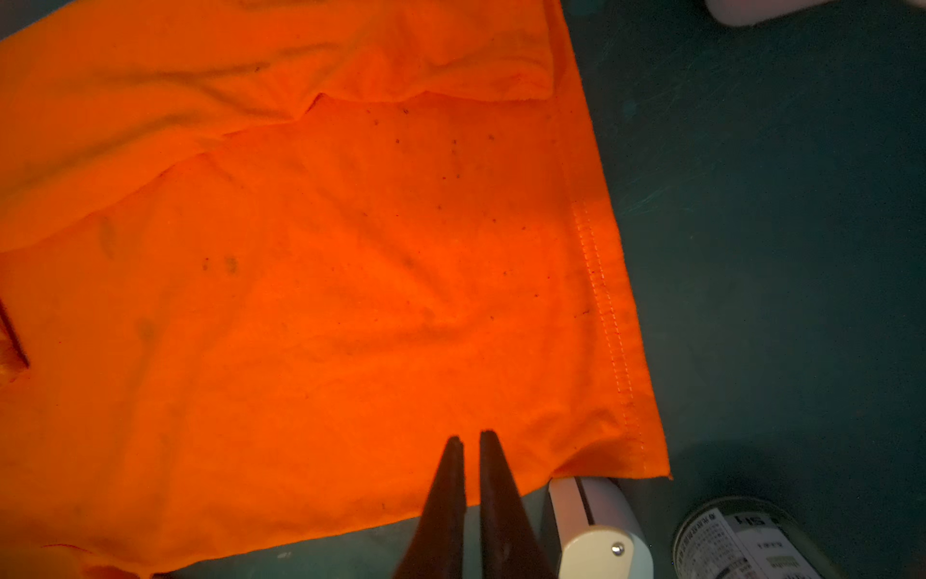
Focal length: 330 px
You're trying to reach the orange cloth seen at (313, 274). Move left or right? left
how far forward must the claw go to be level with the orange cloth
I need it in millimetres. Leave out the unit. 108
